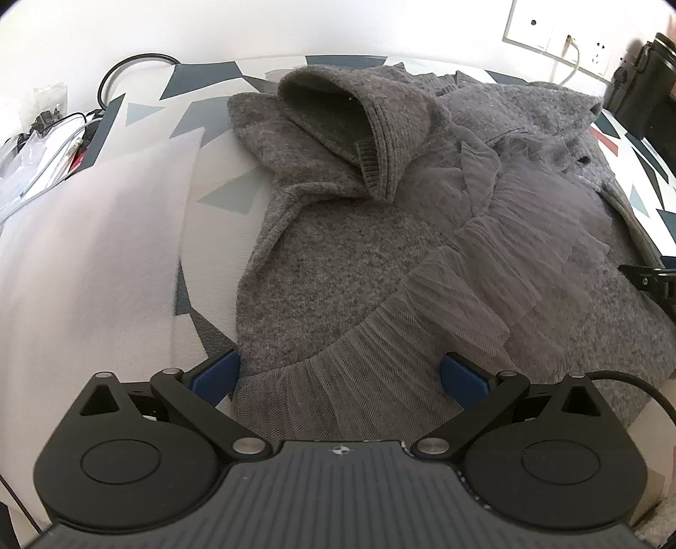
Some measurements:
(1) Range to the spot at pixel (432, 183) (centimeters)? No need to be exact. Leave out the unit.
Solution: 20
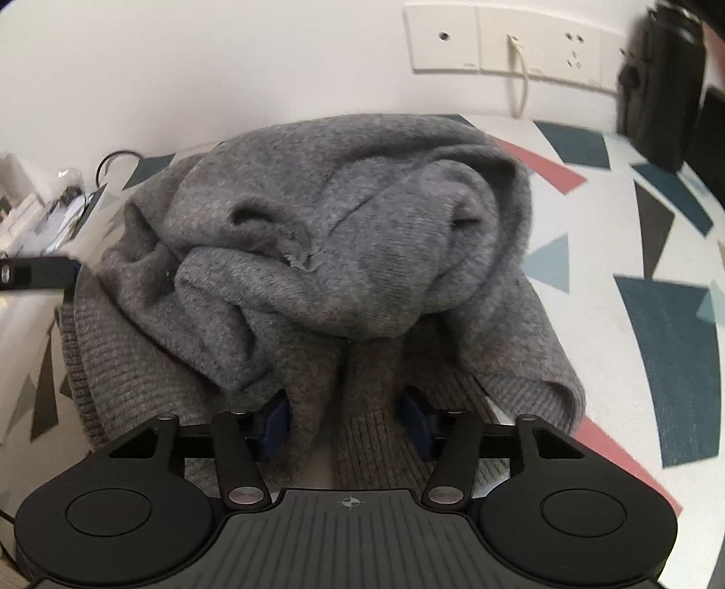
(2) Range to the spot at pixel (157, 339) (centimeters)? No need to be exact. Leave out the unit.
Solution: 14
